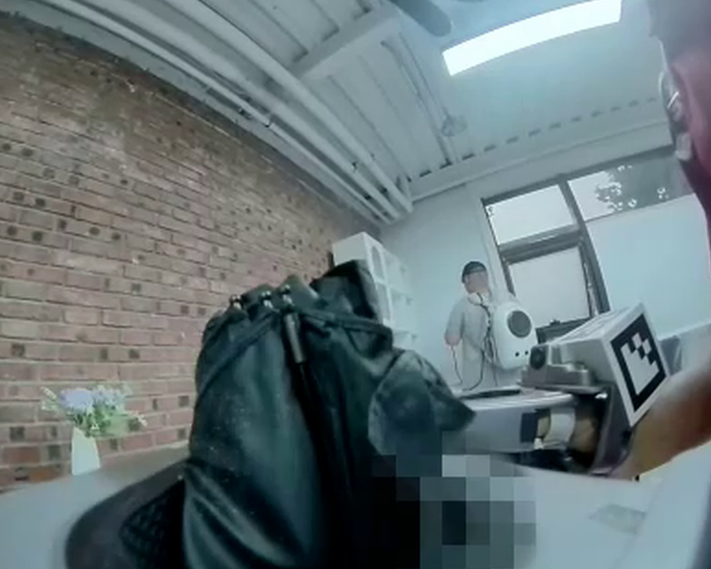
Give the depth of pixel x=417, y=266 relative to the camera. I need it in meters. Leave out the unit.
3.000
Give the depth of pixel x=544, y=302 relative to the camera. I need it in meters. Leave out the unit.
2.714
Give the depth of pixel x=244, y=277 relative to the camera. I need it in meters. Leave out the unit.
1.250
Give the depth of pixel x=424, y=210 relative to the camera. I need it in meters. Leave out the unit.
3.114
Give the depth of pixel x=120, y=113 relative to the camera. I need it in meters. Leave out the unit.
0.812
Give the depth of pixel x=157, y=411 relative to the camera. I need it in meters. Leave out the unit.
0.720
